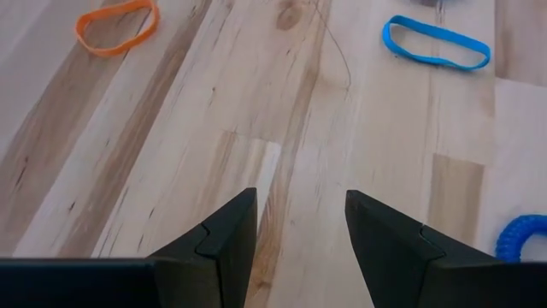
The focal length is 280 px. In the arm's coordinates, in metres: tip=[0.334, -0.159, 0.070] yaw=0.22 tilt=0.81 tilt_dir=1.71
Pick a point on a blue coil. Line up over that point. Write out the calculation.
Blue coil: at (528, 225)
Spot straight below the gripper: (285, 232)
Error right in the image ≈ 0.133 m
Error up in the image ≈ 0.000 m
Image right, in the arm's axes = (cos(yaw), sin(yaw)) = (cos(0.22), sin(0.22)) = (0.976, 0.218)
Image up, in the arm's axes = (-sin(yaw), cos(yaw)) = (-0.218, 0.976)
Move = error right · image right + error up · image up = 0.133 · (0.976, 0.218) + 0.000 · (-0.218, 0.976) = (0.130, 0.029) m
Target = tip + move = (0.334, -0.159) + (0.130, 0.029) = (0.464, -0.130) m
Distance to move = √(0.130² + 0.029²) = 0.133 m
Lined up before moving (within 0.02 m)? 0.133 ≥ 0.02, so no
